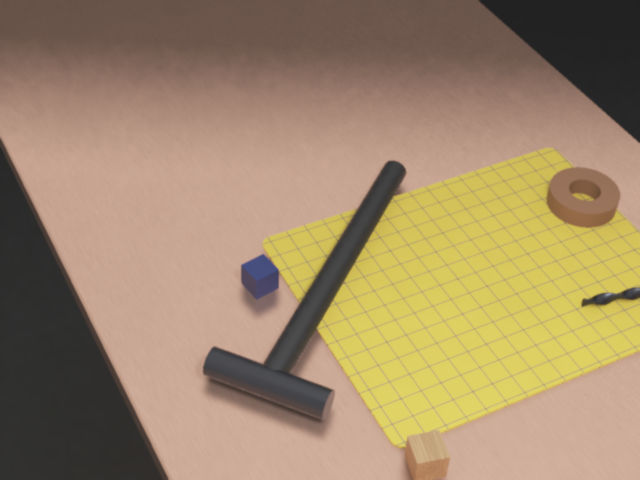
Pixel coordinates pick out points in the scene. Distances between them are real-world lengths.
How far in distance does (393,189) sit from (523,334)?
0.673ft

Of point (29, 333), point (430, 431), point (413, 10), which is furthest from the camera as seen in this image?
point (29, 333)

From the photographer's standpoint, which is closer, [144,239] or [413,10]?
[144,239]

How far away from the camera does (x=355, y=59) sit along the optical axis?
50.00 inches

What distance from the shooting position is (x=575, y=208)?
3.491 feet

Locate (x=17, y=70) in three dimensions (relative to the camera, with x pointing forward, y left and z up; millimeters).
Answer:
(1230, 344, 193)

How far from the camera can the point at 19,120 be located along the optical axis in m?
1.17

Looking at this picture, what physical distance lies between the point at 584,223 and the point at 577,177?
2.19 inches

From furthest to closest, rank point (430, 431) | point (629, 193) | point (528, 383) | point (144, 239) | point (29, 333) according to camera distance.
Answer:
point (29, 333), point (629, 193), point (144, 239), point (528, 383), point (430, 431)

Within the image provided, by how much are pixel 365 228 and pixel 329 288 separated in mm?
87

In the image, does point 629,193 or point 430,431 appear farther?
point 629,193

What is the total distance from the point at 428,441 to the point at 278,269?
22.4 cm

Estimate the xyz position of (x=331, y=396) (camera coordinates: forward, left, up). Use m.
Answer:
(0.891, -0.009, -0.129)

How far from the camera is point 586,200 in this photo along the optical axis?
1102 millimetres

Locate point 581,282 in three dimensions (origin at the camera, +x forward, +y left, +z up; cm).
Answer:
(101.8, -24.6, -4.0)

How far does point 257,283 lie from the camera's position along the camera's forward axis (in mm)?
976

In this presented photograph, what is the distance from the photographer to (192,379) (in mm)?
922

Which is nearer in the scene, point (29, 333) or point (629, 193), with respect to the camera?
point (629, 193)

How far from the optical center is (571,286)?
3.326 ft

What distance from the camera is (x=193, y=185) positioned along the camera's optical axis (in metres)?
1.10

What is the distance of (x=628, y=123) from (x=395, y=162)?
4.800 feet

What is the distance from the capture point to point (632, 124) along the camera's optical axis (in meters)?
2.41

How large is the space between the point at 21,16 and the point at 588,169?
0.70 m
